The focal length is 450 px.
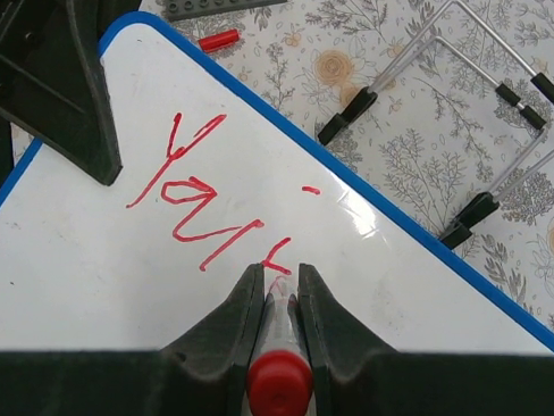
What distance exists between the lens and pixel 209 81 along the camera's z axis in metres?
0.212

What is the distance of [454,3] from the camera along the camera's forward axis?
18.72 inches

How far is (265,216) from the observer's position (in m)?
0.203

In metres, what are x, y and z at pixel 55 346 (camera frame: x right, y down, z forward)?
(-0.115, 0.072, 0.232)

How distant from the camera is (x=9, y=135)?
457 mm

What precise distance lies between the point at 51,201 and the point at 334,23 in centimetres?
35.5

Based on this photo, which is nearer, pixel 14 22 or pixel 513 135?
pixel 14 22

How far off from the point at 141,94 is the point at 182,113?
0.024 meters

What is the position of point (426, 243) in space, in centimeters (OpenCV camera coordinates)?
(6.2, 1.5, 18.2)

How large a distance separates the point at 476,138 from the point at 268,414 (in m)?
0.438

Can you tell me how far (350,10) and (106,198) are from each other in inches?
14.31

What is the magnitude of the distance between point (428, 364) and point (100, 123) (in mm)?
217

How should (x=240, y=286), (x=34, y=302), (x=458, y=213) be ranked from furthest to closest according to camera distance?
(x=458, y=213) > (x=34, y=302) > (x=240, y=286)

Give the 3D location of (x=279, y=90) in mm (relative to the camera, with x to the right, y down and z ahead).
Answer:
(3, -120, 459)

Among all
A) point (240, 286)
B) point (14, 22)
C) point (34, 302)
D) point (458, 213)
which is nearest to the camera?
point (240, 286)

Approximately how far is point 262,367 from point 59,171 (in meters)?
0.201

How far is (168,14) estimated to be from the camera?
1.548 feet

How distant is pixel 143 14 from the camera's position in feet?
0.731

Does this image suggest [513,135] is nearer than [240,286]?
No

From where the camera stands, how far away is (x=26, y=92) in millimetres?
221

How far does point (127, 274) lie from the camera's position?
0.721 ft

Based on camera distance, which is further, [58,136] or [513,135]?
[513,135]

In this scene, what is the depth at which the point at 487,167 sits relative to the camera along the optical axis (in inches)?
17.23
